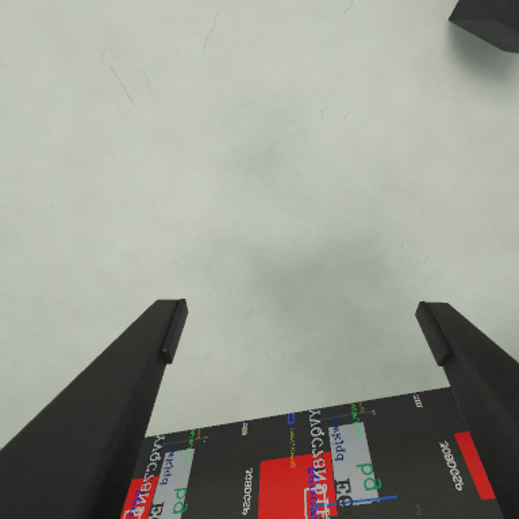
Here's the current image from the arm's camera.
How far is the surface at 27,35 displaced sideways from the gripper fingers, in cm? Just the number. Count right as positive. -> -15.3
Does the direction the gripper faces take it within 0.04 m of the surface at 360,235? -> No
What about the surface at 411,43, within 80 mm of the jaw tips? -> No
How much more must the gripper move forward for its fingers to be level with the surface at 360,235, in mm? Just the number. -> 153
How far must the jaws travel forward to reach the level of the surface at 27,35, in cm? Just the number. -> 15.2
